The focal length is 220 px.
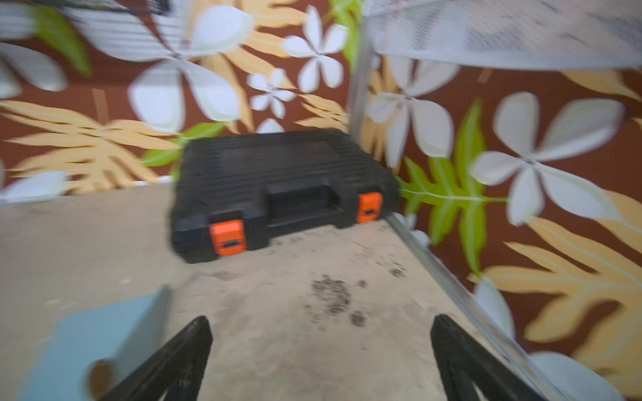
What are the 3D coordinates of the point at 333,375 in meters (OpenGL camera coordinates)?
(0.014, -0.171, -0.235)

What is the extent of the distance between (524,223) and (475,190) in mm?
73

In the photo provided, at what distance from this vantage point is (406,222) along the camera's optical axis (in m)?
0.495

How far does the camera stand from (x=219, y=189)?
0.336 metres

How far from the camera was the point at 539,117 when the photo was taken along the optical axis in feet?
0.837

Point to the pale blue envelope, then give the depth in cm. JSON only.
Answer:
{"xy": [86, 333], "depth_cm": 24.8}

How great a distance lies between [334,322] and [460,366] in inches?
8.66

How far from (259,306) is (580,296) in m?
0.366

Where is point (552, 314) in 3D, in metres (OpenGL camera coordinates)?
(0.282, -0.129, -0.271)

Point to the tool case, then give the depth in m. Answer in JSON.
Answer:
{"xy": [278, 181], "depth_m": 0.368}

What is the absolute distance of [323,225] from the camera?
409mm

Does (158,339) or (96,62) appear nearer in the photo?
(158,339)

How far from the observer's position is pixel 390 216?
1.512 feet

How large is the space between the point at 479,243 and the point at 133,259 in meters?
0.516

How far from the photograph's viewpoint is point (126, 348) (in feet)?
0.649

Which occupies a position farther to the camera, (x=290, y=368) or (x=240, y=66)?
(x=240, y=66)

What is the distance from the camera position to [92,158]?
0.439 meters

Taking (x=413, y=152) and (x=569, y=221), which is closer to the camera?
(x=569, y=221)

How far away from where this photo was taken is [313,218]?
352 millimetres
